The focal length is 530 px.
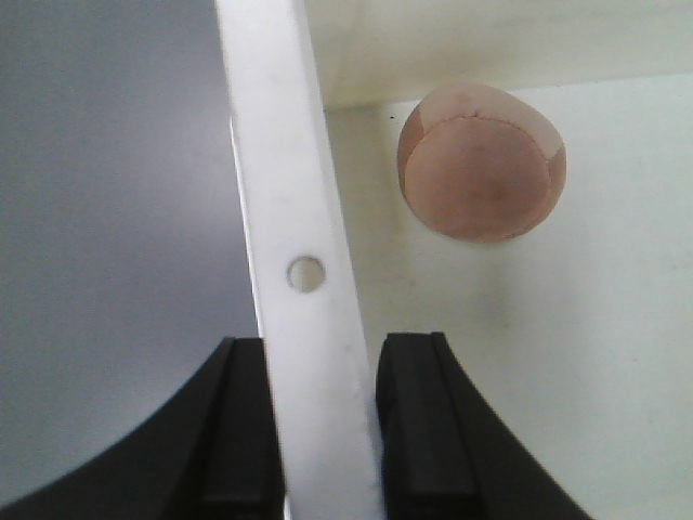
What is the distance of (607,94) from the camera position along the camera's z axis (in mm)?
346

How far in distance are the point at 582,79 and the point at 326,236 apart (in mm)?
307

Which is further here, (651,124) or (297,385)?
(651,124)

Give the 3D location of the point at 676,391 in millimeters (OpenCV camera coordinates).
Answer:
(200, 91, 315)

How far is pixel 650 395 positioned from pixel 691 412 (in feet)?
0.072

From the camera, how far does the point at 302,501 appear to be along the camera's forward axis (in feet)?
0.270

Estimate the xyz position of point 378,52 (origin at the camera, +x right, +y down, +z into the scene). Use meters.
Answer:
(0.022, -0.090, 0.263)

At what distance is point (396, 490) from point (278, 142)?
0.060 meters

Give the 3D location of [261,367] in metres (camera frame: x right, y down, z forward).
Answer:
(-0.013, 0.024, 0.097)

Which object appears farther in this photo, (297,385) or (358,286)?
(358,286)

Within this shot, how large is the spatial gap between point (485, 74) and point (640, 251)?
0.482 feet

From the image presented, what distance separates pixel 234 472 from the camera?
0.250ft

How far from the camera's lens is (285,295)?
9.1cm

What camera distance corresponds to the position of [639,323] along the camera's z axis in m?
0.322

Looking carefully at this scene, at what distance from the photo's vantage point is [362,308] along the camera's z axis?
31.2 cm

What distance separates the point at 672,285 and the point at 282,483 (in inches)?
12.78

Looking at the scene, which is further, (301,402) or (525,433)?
(525,433)

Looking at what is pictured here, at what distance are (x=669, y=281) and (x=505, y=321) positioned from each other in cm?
11.0

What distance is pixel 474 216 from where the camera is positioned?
0.306 metres

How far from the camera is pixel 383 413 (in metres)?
0.094

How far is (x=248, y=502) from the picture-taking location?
7.2 centimetres
